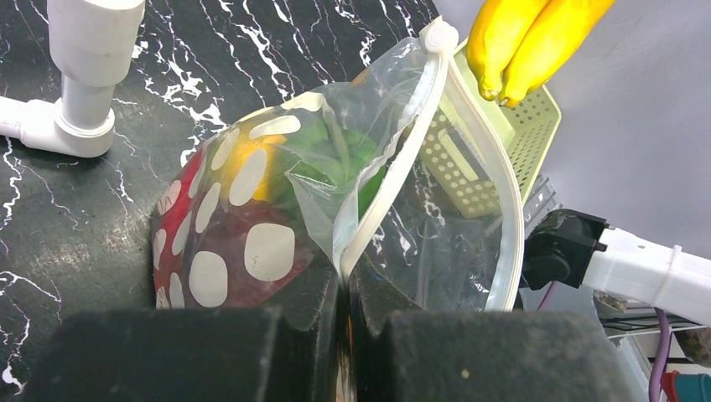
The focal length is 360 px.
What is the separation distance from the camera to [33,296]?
235mm

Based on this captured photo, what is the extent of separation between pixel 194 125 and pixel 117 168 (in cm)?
7.6

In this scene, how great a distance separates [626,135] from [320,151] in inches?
24.83

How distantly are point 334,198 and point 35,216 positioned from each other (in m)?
0.24

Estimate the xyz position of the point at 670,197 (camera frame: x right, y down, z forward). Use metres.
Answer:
(0.517, -0.012, 0.576)

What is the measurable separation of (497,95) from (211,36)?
28.9cm

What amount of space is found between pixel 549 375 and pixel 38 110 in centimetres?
31.4

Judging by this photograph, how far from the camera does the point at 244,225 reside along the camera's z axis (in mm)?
166

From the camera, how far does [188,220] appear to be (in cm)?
21.9

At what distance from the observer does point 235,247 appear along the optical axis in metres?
0.17

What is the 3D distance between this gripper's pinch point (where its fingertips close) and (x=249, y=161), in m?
0.07

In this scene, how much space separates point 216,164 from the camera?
8.14 inches

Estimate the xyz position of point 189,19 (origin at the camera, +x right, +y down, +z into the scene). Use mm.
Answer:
(-159, -184, 357)

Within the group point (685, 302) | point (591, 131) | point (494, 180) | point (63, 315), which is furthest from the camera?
point (591, 131)

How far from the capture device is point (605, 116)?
59.0 centimetres

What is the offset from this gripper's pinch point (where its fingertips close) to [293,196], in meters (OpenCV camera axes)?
(-0.021, -0.021, 0.003)

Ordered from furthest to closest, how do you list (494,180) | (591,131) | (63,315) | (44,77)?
(591,131)
(44,77)
(63,315)
(494,180)

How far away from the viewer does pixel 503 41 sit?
238 mm

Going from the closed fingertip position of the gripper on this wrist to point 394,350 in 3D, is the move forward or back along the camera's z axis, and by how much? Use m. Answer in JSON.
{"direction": "back", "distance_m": 0.117}

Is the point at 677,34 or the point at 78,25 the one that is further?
the point at 677,34

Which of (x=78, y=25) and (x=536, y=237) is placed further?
(x=536, y=237)

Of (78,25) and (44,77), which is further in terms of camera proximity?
(44,77)

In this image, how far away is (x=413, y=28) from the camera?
1.919 feet

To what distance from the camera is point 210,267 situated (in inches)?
6.98

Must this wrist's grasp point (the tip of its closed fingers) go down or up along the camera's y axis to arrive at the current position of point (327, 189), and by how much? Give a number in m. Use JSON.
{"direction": "up", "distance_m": 0.024}

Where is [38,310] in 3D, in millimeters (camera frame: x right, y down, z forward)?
(-204, 70, 235)

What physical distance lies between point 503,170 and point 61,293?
0.30 m
